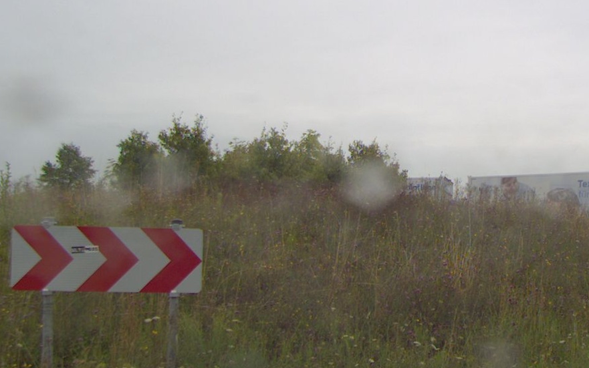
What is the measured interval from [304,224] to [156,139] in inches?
268

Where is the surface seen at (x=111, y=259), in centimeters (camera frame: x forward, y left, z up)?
(537, 144, -58)

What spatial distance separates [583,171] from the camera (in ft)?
78.8

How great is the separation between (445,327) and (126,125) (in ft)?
34.5

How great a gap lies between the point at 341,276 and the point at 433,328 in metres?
1.30

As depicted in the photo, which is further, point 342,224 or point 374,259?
point 342,224

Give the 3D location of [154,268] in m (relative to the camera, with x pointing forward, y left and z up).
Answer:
(5.37, 1.12, -0.66)

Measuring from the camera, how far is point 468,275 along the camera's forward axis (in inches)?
274

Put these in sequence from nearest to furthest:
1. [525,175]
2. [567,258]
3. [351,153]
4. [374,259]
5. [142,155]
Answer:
[374,259] < [567,258] < [142,155] < [351,153] < [525,175]

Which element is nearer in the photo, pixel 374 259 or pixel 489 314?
pixel 489 314

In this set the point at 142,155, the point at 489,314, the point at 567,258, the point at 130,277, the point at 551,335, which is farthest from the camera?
the point at 142,155

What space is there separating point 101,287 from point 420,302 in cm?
317

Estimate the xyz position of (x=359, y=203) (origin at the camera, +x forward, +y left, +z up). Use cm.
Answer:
(1030, -102, -29)

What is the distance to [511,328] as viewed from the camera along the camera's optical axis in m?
6.18

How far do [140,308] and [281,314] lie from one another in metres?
1.72

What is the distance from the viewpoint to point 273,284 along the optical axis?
668cm

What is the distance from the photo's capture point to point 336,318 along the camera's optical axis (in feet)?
20.4

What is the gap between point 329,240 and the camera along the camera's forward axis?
8757mm

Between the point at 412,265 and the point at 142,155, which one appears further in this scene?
the point at 142,155

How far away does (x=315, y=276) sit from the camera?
741cm

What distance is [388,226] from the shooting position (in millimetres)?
9180

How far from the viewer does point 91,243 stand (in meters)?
5.39

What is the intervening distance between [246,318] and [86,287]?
1.28 metres
